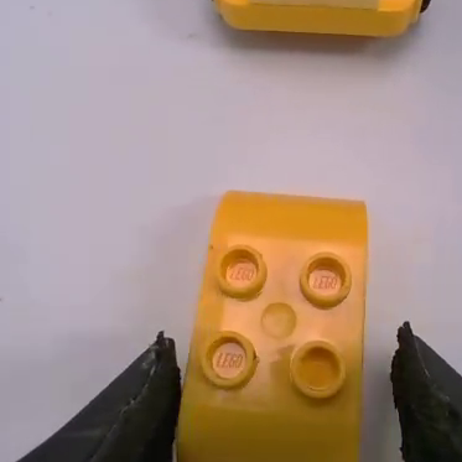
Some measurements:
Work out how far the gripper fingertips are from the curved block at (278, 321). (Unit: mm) About 13 mm straight-line.
